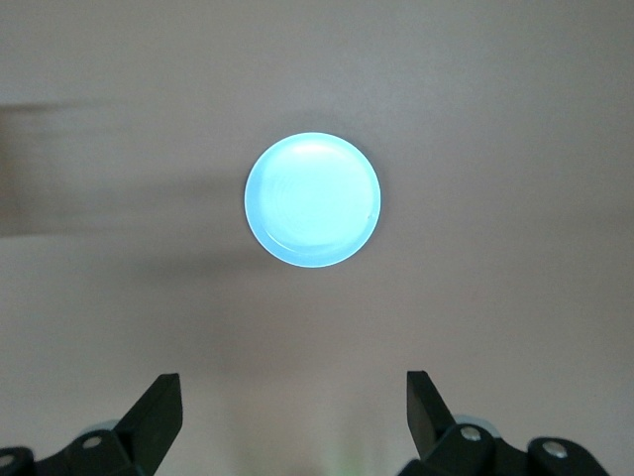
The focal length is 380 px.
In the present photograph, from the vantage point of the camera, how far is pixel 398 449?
0.644 meters

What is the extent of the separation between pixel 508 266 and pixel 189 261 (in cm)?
46.7

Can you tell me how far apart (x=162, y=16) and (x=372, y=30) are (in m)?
0.260

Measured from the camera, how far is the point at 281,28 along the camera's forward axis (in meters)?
0.475

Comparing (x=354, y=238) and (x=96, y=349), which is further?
(x=96, y=349)

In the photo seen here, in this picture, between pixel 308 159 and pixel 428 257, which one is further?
pixel 428 257

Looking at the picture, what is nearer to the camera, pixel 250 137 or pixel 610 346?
pixel 250 137

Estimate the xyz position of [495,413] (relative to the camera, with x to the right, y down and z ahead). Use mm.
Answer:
(292, 287, 630)

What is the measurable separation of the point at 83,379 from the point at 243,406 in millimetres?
252

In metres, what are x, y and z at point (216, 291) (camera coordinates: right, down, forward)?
(-0.151, 0.075, 0.562)

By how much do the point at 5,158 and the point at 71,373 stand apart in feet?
1.079

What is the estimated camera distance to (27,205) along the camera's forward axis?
522 millimetres

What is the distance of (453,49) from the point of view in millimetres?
487

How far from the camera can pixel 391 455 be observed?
64.7 cm

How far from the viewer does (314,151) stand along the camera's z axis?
0.513m

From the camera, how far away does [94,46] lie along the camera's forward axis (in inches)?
18.66

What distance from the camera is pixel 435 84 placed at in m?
0.497

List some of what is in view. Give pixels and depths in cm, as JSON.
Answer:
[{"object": "plate", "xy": [312, 198], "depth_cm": 53.0}]
